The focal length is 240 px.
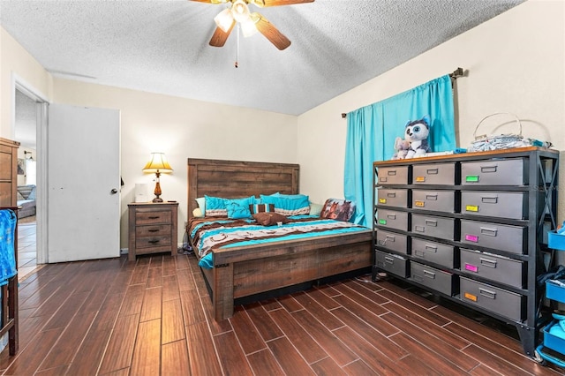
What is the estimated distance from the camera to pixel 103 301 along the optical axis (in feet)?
6.95

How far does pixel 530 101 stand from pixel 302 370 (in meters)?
2.55

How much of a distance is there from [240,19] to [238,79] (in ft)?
5.10

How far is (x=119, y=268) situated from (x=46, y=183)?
4.82 ft

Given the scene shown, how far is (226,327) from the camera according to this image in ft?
5.83

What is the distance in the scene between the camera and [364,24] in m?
2.10

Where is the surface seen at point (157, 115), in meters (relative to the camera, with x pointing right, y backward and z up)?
(-1.97, -3.76, 1.15)

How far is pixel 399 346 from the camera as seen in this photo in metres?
1.57

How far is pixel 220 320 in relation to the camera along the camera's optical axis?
1.87 meters

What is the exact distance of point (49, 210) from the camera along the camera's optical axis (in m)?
3.05

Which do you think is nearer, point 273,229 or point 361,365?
point 361,365

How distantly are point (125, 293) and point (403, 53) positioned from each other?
373 centimetres

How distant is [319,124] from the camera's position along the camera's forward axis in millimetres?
4285

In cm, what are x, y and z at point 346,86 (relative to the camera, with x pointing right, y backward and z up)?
(93, -347, 147)

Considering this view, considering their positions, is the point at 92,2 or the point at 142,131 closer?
the point at 92,2

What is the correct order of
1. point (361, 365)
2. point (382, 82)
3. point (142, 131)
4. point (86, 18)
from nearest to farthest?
point (361, 365), point (86, 18), point (382, 82), point (142, 131)

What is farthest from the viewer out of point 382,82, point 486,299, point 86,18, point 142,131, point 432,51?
point 142,131

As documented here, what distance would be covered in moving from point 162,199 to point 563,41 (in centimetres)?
452

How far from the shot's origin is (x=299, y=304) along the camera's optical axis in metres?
2.13

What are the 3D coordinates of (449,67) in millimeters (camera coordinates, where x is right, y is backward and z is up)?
(1660, -2365, 1195)

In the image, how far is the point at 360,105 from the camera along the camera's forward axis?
3.39 meters

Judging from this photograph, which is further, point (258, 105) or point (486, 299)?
point (258, 105)

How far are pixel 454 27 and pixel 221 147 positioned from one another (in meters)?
3.42
